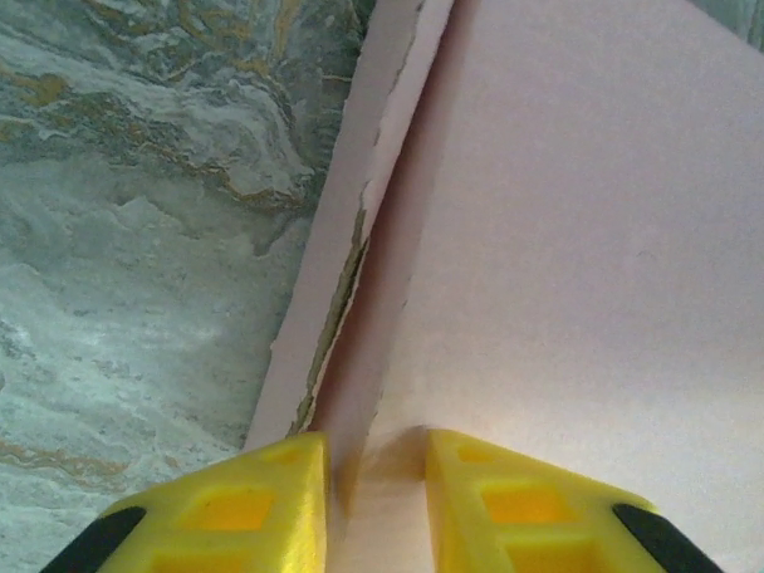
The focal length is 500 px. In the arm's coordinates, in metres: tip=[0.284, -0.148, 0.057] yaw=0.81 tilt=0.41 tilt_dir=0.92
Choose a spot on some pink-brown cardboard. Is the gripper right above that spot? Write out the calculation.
Pink-brown cardboard: pixel (569, 224)
Spot straight below the gripper: (369, 447)
Error right in the image ≈ 0.063 m
Error up in the image ≈ 0.031 m
Image right, in the arm's axes = (cos(yaw), sin(yaw)) = (cos(0.81), sin(0.81)) = (0.689, 0.724)
Image up, in the arm's axes = (-sin(yaw), cos(yaw)) = (-0.724, 0.689)
Move = error right × image right + error up × image up = 0.063 × (0.689, 0.724) + 0.031 × (-0.724, 0.689) = (0.021, 0.067) m
New position = tip + move = (0.284, -0.148) + (0.021, 0.067) = (0.305, -0.081) m
Distance to move = √(0.021² + 0.067²) = 0.070 m
Lined up (within 0.02 m)? 0.070 ≥ 0.02, so no
